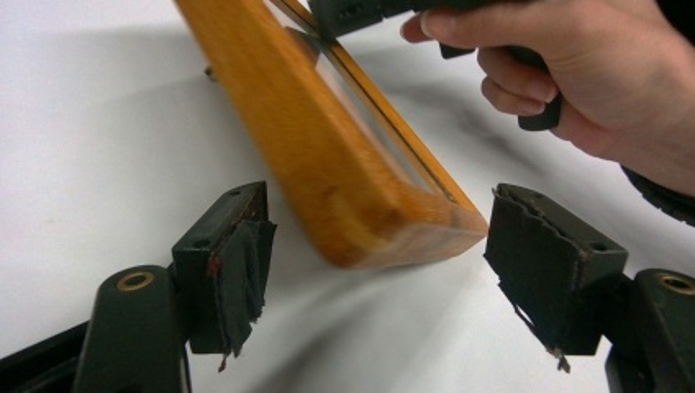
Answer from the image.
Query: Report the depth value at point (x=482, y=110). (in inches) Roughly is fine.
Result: 11 in.
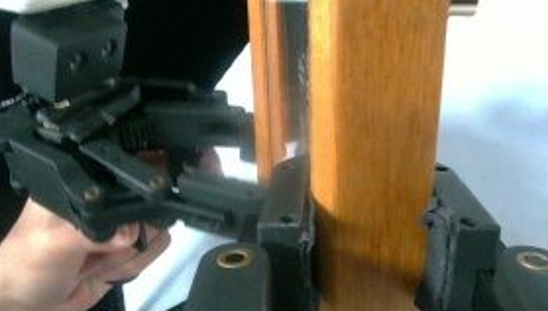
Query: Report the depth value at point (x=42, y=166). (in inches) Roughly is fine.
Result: 7 in.
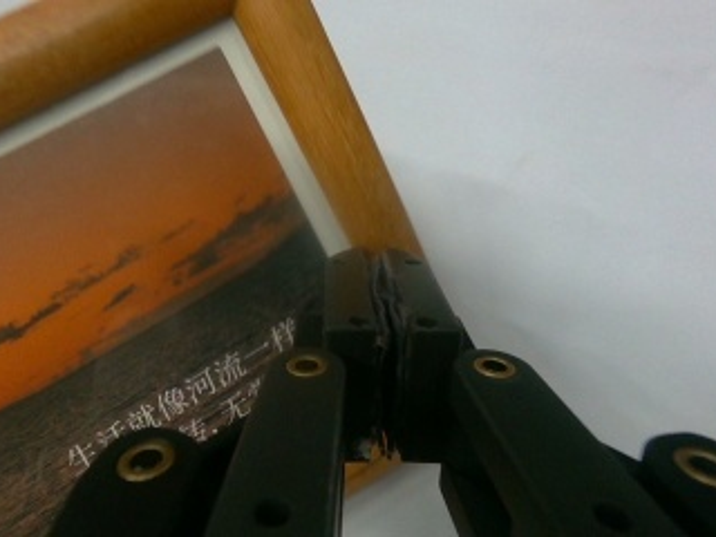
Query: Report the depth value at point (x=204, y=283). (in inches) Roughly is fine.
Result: 5 in.
